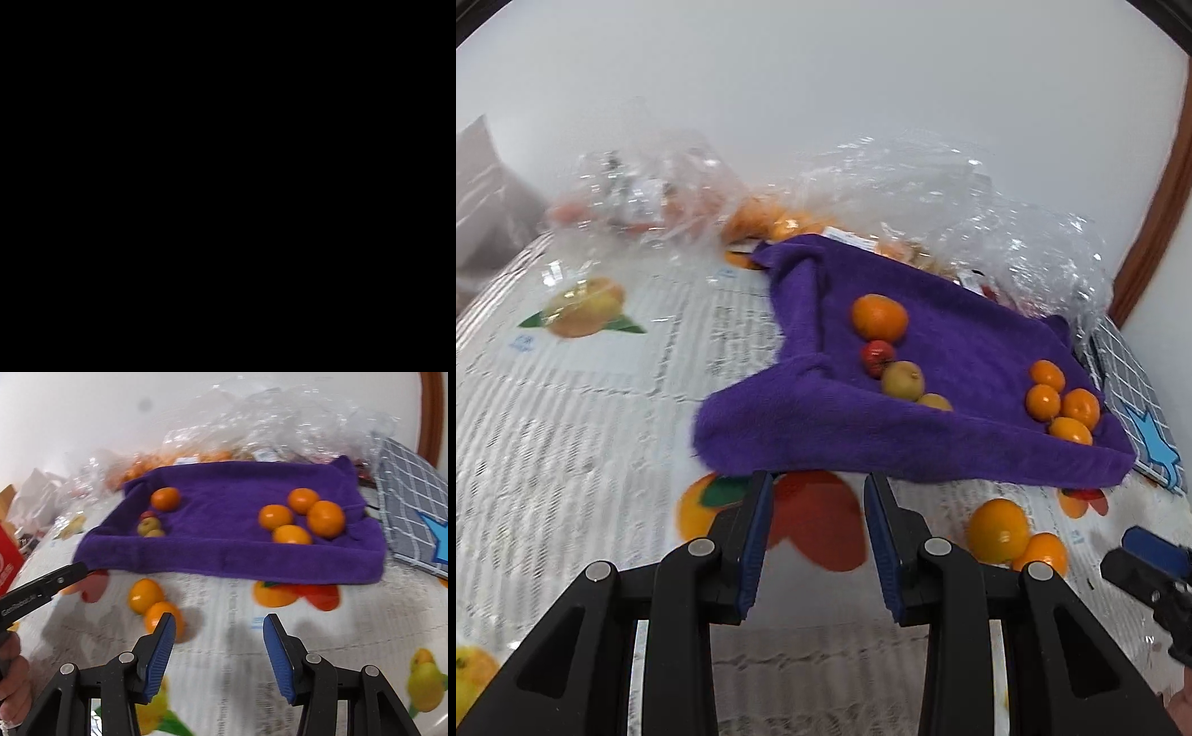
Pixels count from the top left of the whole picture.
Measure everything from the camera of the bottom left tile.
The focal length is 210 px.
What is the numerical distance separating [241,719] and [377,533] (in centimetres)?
20.8

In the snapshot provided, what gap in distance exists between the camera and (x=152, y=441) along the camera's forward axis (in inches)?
17.74

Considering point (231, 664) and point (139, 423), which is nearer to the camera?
point (231, 664)

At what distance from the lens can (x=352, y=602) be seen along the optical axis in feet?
0.524

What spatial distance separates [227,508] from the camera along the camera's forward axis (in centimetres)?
28.0

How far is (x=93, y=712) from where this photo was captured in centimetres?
10.5

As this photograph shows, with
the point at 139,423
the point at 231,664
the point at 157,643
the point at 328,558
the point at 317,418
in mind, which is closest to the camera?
the point at 157,643

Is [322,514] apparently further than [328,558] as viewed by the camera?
Yes

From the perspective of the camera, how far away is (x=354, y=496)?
228 millimetres

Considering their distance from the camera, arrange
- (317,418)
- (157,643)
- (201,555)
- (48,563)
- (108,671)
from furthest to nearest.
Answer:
(317,418) → (48,563) → (201,555) → (157,643) → (108,671)

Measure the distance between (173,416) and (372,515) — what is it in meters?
0.465

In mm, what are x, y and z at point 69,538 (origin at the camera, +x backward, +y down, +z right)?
(-300, -33, -281)

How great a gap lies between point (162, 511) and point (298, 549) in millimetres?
203

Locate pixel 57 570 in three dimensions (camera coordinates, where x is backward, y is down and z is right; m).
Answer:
(-0.151, 0.014, -0.159)

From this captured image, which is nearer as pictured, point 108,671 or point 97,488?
point 108,671

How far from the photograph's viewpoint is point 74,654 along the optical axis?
0.147m

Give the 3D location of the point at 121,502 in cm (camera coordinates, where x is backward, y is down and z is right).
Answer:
(-27.5, -7.9, -15.1)

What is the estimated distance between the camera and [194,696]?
0.400 feet

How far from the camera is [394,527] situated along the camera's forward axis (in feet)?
0.619

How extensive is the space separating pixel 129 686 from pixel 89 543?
0.214m

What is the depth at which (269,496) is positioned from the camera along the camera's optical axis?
29.3 centimetres

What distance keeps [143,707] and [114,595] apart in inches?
4.87

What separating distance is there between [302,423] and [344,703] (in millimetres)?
428
